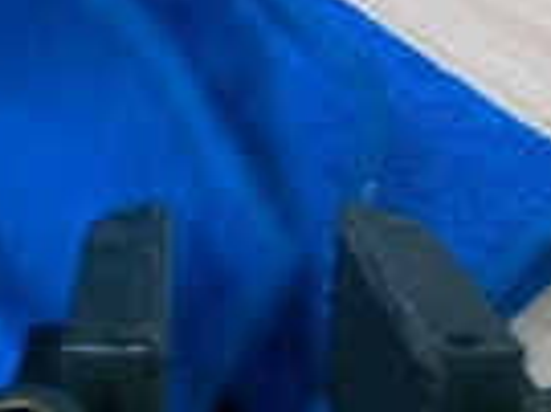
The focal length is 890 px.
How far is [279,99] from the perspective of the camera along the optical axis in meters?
0.148

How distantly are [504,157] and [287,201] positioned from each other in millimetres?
53

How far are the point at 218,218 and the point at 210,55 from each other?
0.134 ft

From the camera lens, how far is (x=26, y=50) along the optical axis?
0.146m

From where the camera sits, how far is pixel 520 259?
15.8 centimetres

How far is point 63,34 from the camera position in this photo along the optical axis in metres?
0.144

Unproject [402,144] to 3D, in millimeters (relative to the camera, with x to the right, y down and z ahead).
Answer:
(23, -12, 173)

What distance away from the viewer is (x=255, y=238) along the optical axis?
0.389 feet

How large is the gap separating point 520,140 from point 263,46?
0.173 feet

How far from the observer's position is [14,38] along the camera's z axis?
146mm

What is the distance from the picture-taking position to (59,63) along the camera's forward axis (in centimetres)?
14.5

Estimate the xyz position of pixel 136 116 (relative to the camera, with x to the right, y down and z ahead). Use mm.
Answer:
(-22, -14, 136)

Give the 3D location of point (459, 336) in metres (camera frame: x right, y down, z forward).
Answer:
(0.015, 0.011, 0.078)

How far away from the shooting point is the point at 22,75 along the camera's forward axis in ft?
0.485

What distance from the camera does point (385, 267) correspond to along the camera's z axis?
0.090 meters
